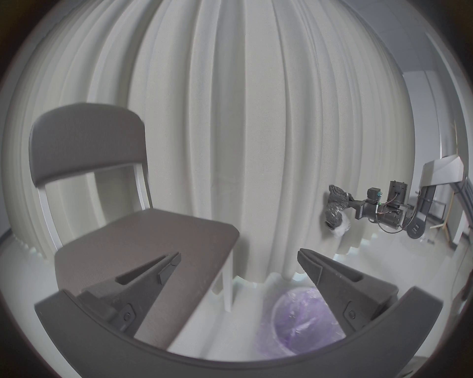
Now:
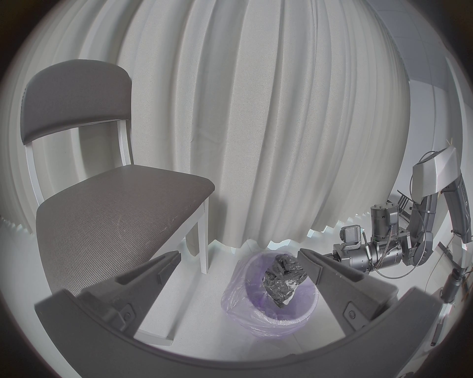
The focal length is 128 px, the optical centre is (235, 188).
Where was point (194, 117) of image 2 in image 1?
[211, 163]
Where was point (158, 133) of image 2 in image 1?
[175, 177]
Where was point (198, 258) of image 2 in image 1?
[221, 296]
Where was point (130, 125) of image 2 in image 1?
[147, 169]
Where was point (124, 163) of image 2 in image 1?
[143, 207]
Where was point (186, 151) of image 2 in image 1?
[205, 197]
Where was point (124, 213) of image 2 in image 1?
hidden
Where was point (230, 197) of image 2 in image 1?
[252, 235]
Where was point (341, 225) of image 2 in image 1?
[366, 243]
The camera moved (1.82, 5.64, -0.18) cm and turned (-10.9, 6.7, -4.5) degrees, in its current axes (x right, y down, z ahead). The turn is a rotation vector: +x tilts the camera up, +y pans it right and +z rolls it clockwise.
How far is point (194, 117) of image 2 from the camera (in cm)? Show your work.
Same point in image 1: (211, 163)
Lens distortion: too large to triangulate
Estimated depth ~ 31.6 cm
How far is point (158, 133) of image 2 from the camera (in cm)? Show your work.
Same point in image 1: (175, 177)
Lens distortion: too large to triangulate
Estimated depth ~ 38.2 cm
